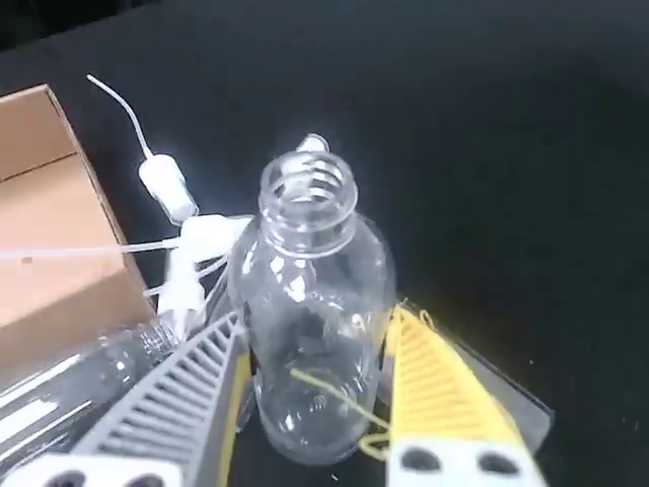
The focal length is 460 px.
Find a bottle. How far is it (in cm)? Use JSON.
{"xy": [311, 271], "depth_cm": 10.2}
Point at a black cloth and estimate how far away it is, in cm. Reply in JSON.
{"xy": [488, 122], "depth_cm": 37.5}
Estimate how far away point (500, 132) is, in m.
0.364
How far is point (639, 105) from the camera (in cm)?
35.4
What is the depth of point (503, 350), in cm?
24.5
